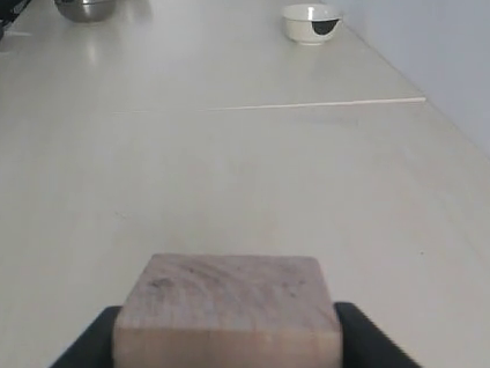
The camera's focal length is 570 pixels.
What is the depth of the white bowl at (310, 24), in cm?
108.5
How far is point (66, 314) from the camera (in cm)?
46.2
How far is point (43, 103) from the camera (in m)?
0.850
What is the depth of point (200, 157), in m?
0.694
